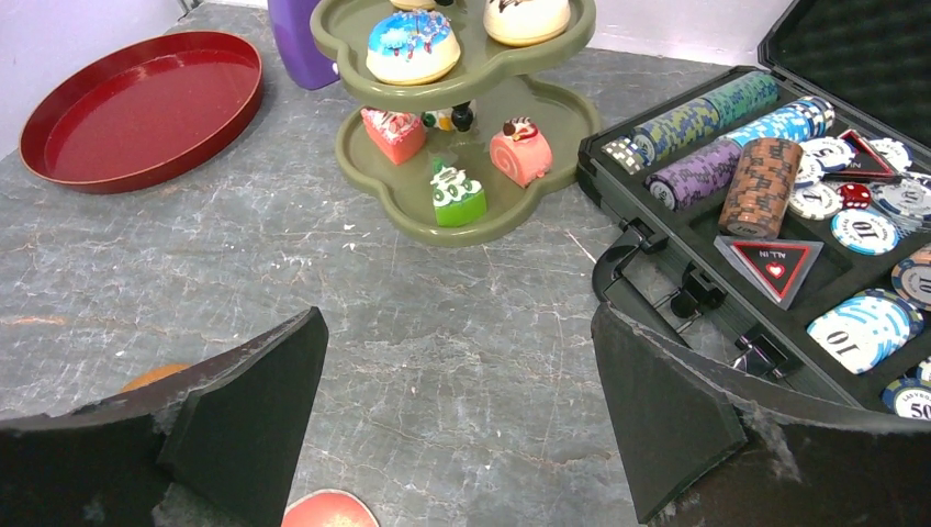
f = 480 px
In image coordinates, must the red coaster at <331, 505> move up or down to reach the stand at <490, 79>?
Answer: Up.
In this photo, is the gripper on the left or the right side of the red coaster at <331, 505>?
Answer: Right.
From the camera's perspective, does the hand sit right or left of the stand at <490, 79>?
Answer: Left.
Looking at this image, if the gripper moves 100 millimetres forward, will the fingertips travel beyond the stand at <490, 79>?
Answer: No.
